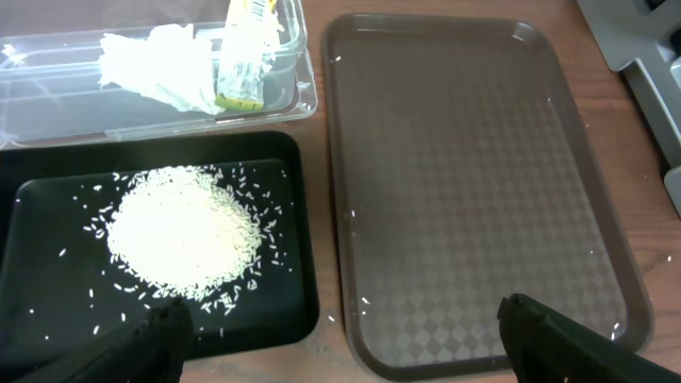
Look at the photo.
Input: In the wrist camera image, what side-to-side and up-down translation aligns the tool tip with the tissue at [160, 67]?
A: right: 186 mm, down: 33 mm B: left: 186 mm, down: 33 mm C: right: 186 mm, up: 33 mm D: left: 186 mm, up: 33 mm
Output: D
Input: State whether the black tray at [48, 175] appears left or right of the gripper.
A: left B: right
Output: A
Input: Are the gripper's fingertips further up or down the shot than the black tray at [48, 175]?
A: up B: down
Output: B
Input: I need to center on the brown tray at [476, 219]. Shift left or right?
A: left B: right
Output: B
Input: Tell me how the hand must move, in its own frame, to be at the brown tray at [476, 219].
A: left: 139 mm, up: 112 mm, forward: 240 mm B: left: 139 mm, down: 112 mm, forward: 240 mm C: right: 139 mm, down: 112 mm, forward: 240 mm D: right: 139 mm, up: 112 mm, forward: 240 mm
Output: C
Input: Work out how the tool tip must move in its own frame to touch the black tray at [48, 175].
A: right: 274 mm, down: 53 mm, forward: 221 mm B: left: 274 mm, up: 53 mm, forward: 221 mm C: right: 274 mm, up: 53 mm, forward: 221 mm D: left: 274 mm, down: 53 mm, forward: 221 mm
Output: D
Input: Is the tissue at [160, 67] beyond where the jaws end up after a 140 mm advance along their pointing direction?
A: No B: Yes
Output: B
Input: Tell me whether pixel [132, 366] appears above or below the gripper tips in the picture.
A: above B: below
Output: B
